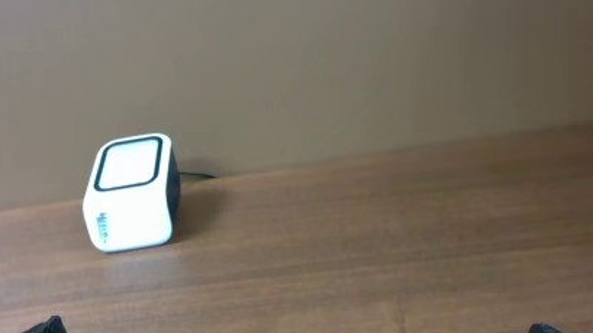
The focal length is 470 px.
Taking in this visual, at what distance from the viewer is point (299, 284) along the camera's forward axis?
41.0 cm

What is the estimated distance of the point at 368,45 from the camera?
1.893 feet

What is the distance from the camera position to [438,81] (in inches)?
23.56

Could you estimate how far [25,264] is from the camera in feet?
1.66

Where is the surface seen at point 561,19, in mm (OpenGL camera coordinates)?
(322, 179, -572)

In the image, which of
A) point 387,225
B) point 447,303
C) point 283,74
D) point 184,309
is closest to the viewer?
point 447,303

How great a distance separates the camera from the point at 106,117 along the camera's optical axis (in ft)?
1.98

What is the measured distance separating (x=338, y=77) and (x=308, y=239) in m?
0.23

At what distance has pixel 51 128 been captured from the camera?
1.991ft

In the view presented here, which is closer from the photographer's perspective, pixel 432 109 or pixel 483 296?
pixel 483 296

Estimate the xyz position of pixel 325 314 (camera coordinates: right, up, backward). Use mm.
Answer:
(23, -117, -369)

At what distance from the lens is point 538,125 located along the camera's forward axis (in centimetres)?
62.8

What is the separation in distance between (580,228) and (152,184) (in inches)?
16.38

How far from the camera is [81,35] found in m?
0.56

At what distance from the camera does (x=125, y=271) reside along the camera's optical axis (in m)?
0.47

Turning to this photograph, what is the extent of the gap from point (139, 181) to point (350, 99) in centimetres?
27.7

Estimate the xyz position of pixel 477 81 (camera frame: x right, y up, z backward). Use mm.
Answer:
(231, 108, -600)

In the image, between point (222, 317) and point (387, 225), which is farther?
point (387, 225)

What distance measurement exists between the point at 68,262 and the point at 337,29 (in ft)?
1.32

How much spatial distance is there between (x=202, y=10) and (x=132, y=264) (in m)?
0.30

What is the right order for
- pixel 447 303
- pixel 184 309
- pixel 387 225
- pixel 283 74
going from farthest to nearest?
pixel 283 74, pixel 387 225, pixel 184 309, pixel 447 303

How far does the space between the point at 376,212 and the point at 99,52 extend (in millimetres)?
381

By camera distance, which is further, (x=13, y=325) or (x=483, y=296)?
(x=13, y=325)
